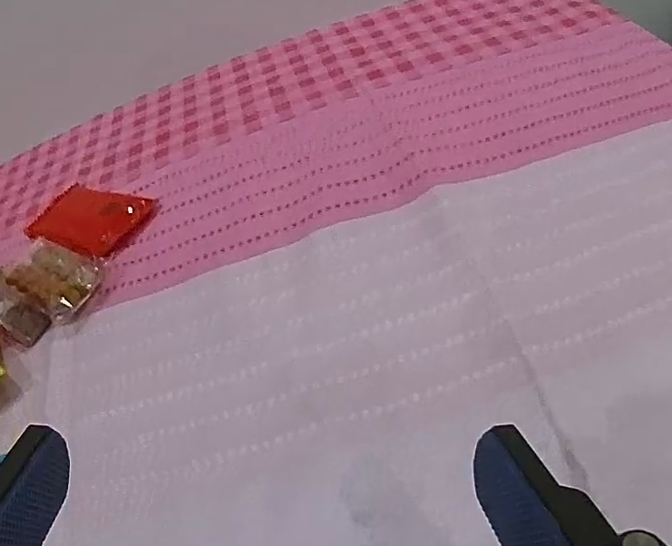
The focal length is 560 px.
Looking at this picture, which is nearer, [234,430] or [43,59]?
[234,430]

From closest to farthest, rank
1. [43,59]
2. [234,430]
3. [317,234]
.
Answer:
[234,430]
[317,234]
[43,59]

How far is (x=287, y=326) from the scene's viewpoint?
0.884 feet

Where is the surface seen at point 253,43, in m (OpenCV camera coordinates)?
(-0.077, -0.226, 0.511)

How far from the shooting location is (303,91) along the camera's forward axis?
0.427 metres

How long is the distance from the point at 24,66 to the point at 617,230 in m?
0.530

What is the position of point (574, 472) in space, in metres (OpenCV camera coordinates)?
(0.091, 0.073, 0.186)

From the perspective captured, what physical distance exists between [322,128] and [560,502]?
0.334 metres

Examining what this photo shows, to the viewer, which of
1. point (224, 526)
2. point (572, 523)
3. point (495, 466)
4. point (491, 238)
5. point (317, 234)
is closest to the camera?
point (572, 523)

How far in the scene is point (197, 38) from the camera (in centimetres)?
49.5

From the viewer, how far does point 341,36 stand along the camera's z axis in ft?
1.589

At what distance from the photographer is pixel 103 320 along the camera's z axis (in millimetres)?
306

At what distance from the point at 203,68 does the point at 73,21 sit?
0.139 m

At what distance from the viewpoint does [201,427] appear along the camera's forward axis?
0.788 feet

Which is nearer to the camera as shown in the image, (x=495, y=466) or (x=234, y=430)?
(x=495, y=466)

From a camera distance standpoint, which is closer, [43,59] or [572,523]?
[572,523]

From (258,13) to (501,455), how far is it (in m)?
0.495

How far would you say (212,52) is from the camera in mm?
507

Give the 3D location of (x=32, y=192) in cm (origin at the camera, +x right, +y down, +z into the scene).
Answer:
(-27.5, -7.5, 45.2)

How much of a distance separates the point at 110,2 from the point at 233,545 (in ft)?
1.554

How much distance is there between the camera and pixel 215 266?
312 mm

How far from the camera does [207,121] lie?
438 millimetres

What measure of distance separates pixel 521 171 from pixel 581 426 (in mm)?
156
